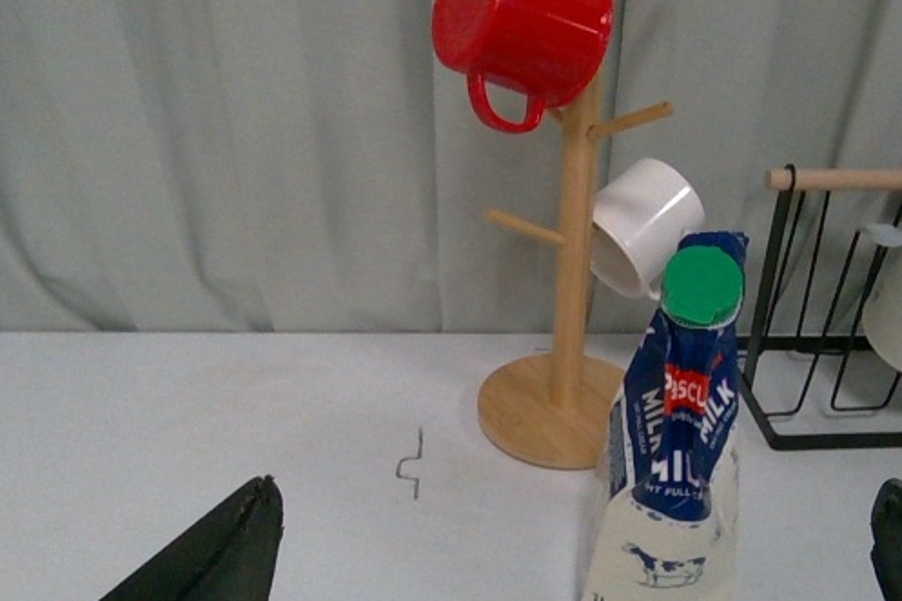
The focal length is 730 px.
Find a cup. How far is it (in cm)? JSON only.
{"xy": [523, 17], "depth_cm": 34.5}
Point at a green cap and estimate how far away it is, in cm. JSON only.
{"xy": [705, 276], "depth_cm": 27.7}
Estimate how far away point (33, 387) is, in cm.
55.5
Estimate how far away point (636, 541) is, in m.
0.316
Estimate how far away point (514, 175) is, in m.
0.513
